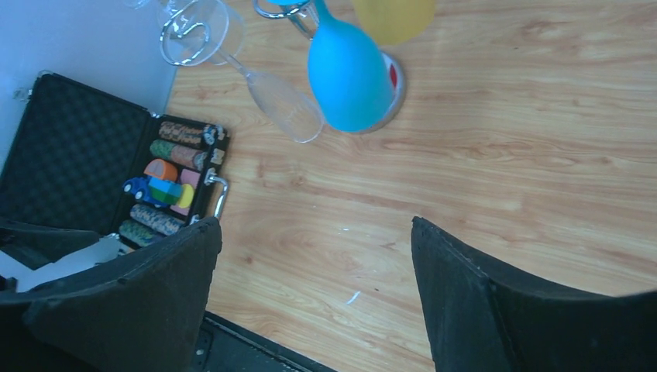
What direction, left or right, puts the gripper in line with the yellow cup at pixel (395, 19)?
Answer: right
How far is the yellow cup at pixel (395, 19) from me, looking through this camera in inches? Digits only.
Answer: 13.3
